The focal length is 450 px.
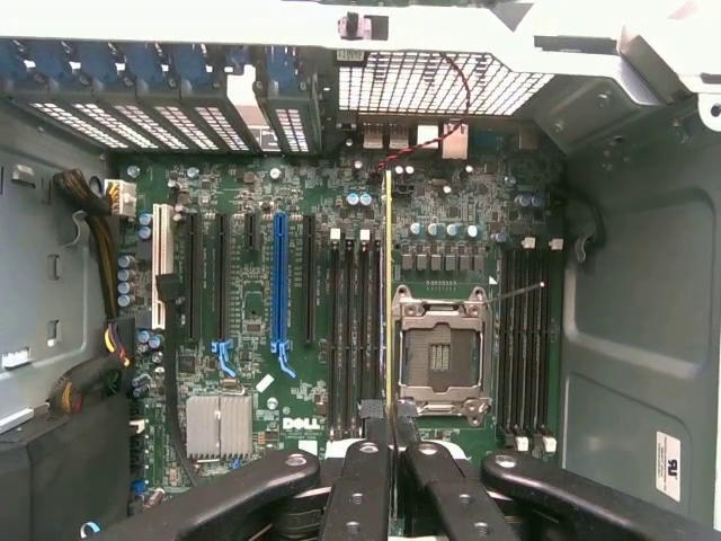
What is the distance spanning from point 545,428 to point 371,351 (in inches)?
5.56

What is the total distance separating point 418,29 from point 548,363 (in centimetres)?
25.2

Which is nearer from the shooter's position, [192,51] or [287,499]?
[287,499]

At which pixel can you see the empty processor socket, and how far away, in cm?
[438,356], 32.3 cm

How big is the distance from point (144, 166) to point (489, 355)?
28.4cm

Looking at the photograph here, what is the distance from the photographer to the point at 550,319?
0.326 metres

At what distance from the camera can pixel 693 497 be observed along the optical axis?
209 millimetres

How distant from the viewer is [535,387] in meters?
0.327

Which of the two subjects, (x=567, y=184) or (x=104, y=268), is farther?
(x=567, y=184)

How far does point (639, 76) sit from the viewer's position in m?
0.191

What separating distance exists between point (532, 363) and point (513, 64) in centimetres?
21.7

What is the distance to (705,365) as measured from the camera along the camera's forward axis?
0.204m

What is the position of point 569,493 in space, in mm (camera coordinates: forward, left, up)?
(89, -42, -44)

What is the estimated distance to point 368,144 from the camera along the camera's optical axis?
30.5 cm

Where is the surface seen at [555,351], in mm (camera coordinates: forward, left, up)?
(329, -146, -56)

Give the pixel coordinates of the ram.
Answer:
(389, 282)

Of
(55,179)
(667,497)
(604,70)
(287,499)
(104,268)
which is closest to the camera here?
(287,499)

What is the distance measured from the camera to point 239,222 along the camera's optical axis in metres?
0.319

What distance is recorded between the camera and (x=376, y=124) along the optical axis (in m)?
0.303
